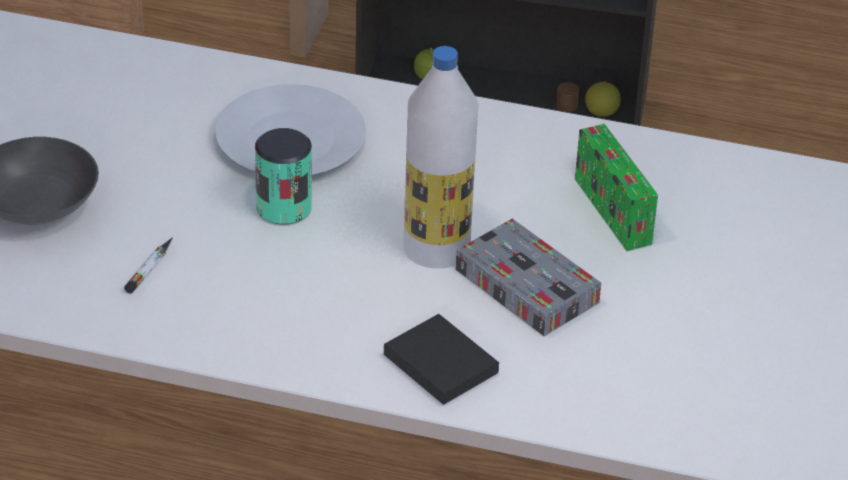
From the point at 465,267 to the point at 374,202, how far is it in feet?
0.624

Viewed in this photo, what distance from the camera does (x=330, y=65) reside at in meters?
4.434

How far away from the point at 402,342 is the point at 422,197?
0.637 feet

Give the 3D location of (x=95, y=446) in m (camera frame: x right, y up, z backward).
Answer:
(-0.517, -0.325, -3.647)

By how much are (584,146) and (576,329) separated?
0.957 feet

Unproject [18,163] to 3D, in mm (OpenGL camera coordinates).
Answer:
(-543, 102, -3101)

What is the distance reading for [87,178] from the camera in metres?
3.073

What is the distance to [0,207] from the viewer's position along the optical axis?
10.011ft

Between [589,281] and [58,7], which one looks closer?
[589,281]

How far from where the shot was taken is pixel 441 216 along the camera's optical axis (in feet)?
9.639

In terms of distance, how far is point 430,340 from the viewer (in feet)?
9.390

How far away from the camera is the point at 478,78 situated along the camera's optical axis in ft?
14.434

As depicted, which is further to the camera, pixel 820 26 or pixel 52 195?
pixel 820 26

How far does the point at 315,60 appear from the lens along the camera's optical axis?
14.583ft

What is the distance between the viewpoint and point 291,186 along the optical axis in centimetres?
300.8

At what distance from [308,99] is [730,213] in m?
0.611

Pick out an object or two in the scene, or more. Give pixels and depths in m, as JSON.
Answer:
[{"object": "plate", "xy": [297, 111], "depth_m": 3.233}]
